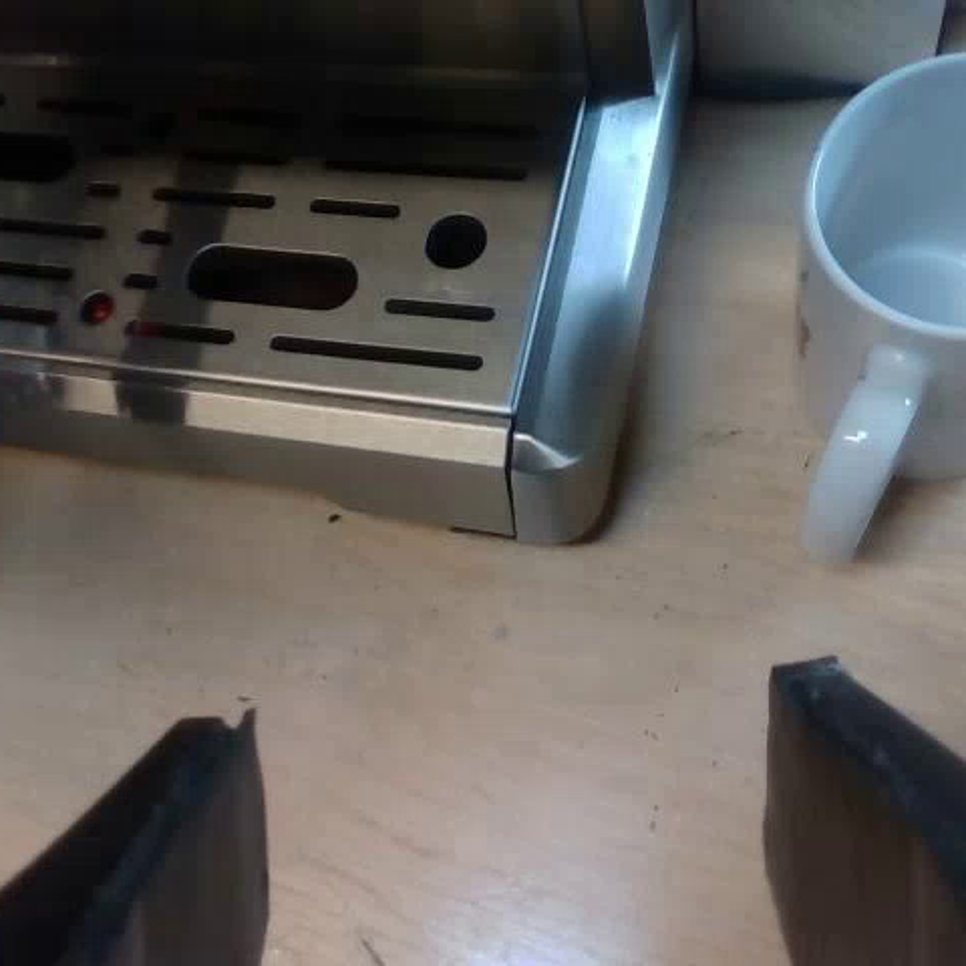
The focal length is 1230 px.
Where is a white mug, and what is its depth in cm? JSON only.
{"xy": [938, 282], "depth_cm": 39.0}
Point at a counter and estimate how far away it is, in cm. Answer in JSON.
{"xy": [415, 665], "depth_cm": 38.8}
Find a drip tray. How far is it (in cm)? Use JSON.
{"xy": [214, 262], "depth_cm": 39.1}
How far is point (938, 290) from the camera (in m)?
0.389
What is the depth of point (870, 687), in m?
0.358
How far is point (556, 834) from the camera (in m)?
0.362
